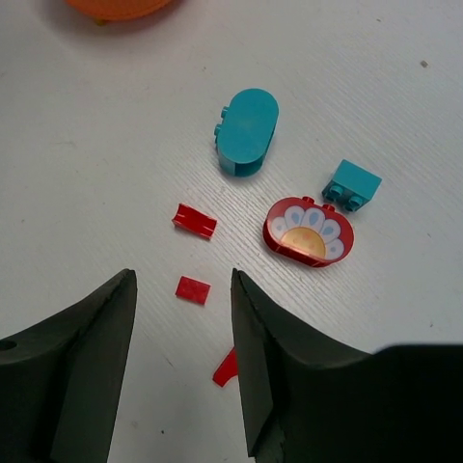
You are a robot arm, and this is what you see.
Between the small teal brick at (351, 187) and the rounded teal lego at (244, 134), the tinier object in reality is the small teal brick.
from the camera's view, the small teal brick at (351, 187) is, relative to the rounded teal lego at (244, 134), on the right.
